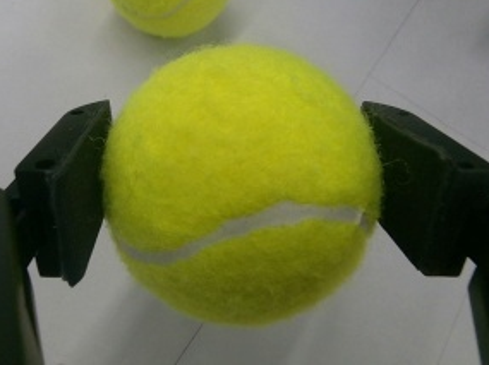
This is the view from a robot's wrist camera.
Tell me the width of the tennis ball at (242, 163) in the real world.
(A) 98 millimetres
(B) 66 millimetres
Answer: B
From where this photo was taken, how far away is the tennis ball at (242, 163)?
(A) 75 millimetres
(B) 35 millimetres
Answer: A
